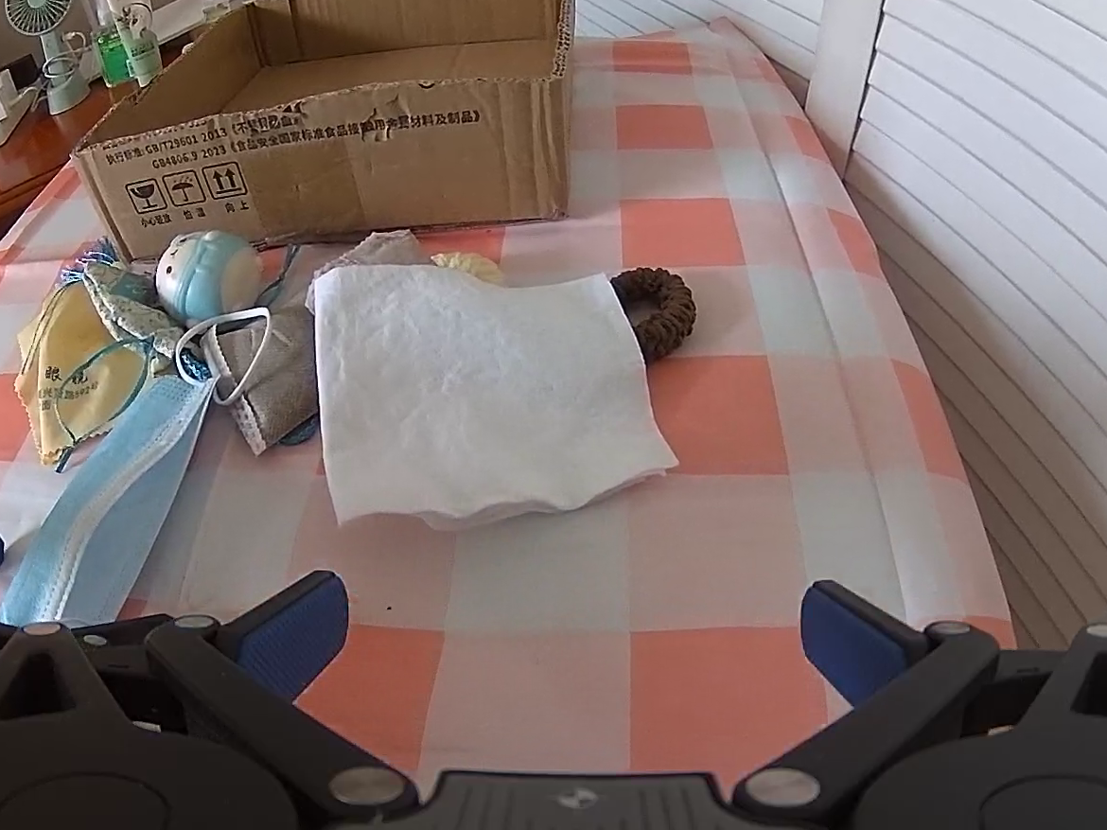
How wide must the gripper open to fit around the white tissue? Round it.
0.11 m
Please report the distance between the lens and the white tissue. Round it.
0.24 m
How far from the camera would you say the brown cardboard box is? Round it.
0.27 m
